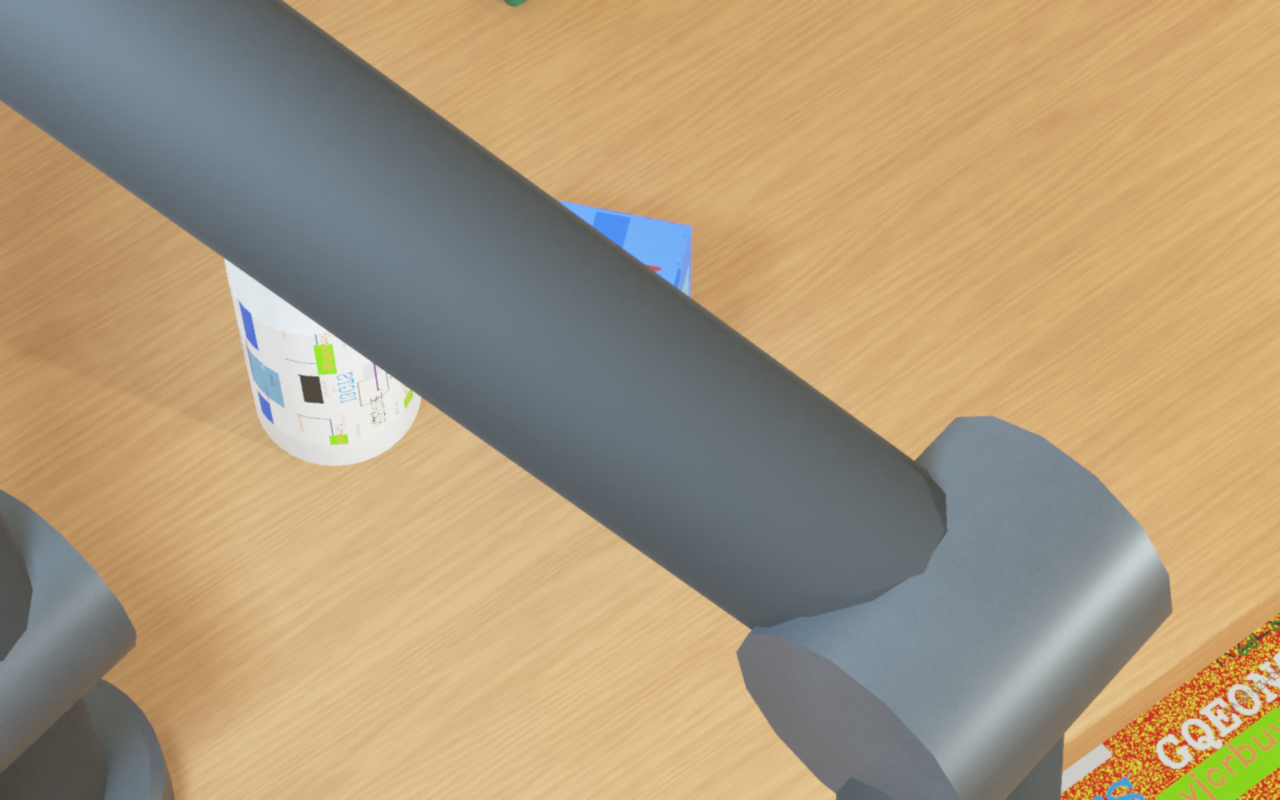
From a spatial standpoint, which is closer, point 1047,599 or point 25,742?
point 1047,599

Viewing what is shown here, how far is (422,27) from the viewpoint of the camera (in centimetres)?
123.1

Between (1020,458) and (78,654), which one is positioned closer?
(1020,458)

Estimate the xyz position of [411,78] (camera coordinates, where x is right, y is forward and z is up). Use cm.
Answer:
(-8.4, 122.0, 11.8)

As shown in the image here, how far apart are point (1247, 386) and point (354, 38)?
0.348m

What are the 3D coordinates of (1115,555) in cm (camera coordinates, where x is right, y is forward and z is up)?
(9.7, 68.3, -3.2)

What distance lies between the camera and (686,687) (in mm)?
1103

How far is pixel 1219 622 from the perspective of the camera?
43.84 inches

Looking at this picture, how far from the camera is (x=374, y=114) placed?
64.9 centimetres

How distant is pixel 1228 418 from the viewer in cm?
115.1

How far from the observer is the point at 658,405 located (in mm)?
660

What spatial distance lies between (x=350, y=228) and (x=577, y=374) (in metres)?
0.053

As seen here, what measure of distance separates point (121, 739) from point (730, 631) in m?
0.205

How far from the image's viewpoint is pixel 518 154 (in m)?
1.204

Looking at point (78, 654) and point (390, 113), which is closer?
point (390, 113)

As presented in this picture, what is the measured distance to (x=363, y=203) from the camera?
0.645 metres

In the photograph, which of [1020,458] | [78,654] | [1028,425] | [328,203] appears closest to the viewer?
[328,203]

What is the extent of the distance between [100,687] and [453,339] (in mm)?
445

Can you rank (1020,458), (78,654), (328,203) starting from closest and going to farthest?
(328,203) → (1020,458) → (78,654)

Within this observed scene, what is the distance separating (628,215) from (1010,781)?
1.430 feet

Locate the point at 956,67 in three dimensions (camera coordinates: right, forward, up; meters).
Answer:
(0.116, 1.222, 0.122)

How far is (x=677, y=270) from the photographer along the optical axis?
1076mm

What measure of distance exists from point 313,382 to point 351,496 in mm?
60
